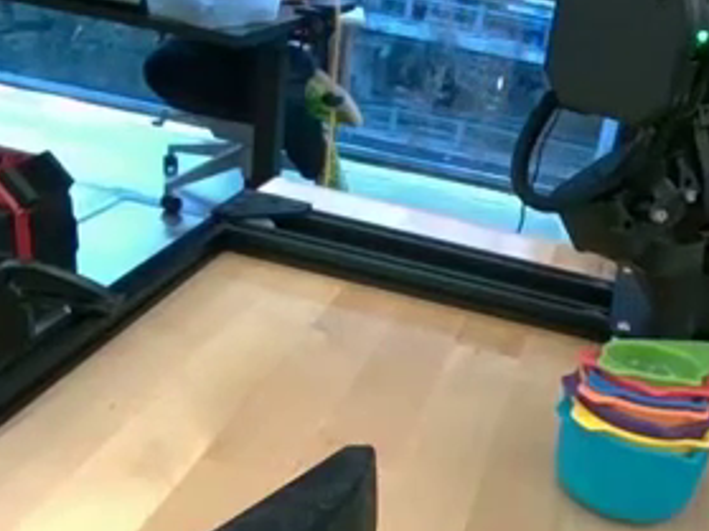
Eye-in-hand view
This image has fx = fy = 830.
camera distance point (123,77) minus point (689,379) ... 323 centimetres
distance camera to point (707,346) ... 41 centimetres
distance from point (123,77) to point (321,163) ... 150 centimetres
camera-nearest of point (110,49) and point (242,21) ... point (242,21)
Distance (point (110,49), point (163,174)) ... 84 centimetres
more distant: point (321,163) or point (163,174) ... point (163,174)
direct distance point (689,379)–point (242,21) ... 167 centimetres
